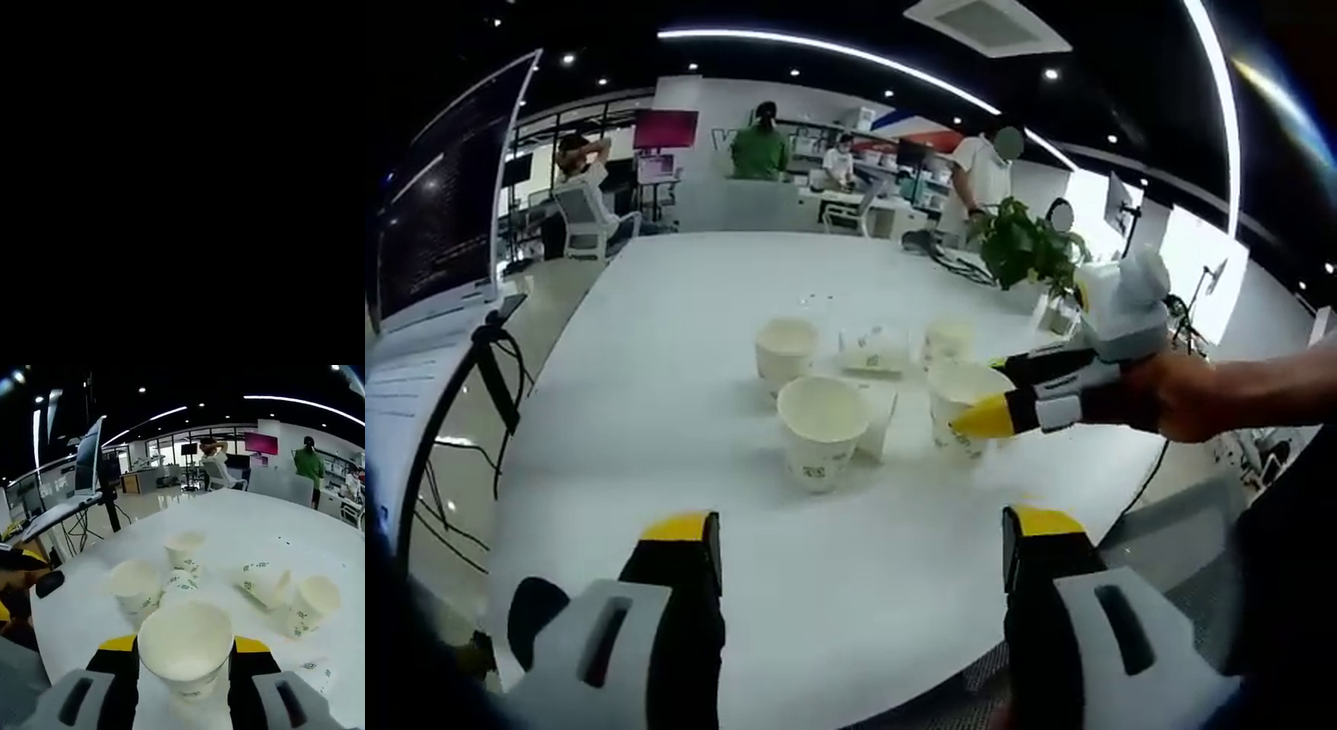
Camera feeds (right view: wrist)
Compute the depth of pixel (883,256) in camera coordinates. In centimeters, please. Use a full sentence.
The camera sees pixel (883,256) at a depth of 101.2 centimeters.

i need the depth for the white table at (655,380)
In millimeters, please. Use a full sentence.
The distance between the lens and the white table at (655,380) is 338 millimeters.

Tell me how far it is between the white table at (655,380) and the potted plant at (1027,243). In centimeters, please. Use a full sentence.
The Euclidean distance from the white table at (655,380) to the potted plant at (1027,243) measures 83.8 centimeters.

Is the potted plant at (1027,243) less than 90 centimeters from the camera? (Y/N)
Y.

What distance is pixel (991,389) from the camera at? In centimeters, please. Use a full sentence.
The depth of pixel (991,389) is 26.5 centimeters.

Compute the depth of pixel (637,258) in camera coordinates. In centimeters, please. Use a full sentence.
The z-distance from the camera to pixel (637,258) is 67.0 centimeters.

